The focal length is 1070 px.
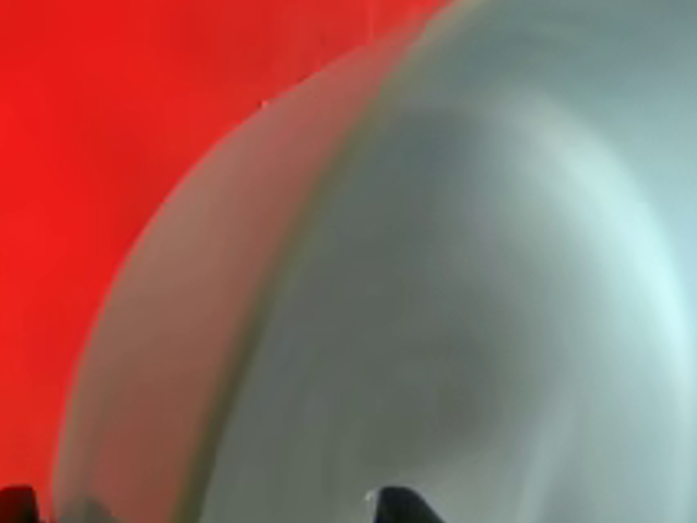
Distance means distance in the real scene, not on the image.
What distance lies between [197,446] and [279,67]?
174 millimetres

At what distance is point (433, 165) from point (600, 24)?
0.02m

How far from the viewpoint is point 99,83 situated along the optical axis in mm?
215

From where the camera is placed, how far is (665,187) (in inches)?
5.46

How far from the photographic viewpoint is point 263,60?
0.23 meters

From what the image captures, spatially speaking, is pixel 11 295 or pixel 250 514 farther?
pixel 11 295

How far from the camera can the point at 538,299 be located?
5.48 inches

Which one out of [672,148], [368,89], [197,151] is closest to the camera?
[368,89]

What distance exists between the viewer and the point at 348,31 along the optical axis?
24.3cm

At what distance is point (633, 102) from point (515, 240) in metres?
0.02

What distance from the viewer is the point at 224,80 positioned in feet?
0.75

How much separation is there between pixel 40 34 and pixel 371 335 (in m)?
0.12

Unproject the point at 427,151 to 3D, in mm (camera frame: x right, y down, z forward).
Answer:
(9, -13, 123)

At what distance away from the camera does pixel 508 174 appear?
5.15 inches

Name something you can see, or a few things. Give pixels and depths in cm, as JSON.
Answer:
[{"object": "bowl", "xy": [607, 328], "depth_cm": 14.6}]

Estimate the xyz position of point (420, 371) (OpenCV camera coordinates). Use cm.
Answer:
(0.8, 1.3, 13.3)

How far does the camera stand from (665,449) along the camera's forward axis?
15.4 cm

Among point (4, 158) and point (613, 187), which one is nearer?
point (613, 187)
